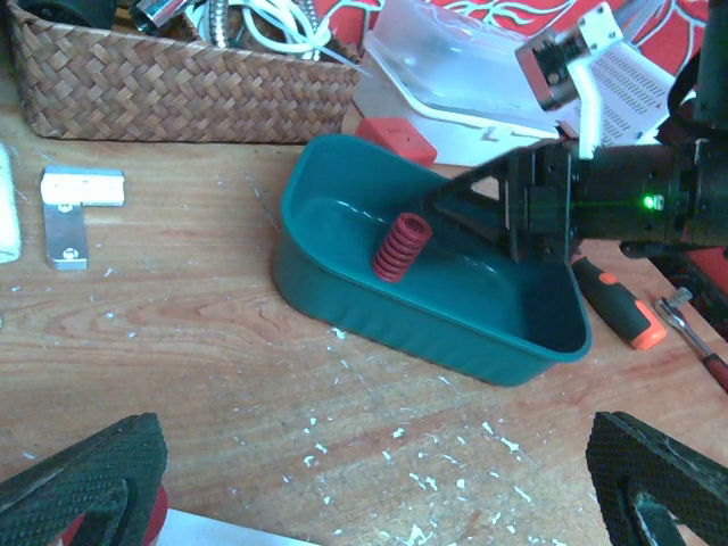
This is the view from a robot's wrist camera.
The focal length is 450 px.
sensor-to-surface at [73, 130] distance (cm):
31.4
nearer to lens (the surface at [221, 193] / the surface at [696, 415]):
surface at [221, 193]
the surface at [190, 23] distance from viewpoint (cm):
33.9
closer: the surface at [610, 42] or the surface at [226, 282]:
surface at [610, 42]
